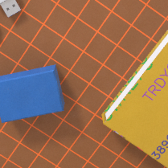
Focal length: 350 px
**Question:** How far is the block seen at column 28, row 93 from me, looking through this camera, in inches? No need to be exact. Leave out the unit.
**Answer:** 11

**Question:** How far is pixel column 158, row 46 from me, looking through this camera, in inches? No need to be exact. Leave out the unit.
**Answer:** 11

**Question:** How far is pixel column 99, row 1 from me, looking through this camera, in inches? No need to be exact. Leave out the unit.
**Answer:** 11

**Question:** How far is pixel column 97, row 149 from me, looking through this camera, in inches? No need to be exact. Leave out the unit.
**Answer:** 12

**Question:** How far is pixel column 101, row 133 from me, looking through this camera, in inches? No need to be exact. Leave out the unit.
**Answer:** 12

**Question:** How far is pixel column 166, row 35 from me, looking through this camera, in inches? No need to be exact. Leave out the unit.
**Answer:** 11

